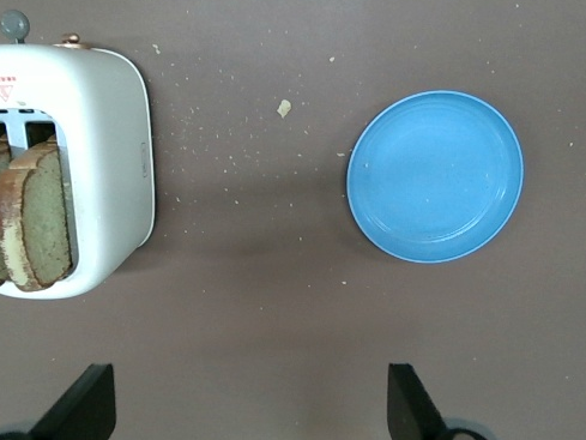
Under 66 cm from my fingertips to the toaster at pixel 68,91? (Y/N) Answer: Y
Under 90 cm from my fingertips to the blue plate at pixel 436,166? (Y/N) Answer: Y
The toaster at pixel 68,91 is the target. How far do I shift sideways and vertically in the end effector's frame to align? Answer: 16.2 cm left; 12.9 cm up
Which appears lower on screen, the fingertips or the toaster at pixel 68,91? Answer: the fingertips
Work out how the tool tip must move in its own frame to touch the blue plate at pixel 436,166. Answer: 18.9 cm right; 6.6 cm up; 38.0 cm forward
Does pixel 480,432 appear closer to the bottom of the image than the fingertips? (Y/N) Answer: Y
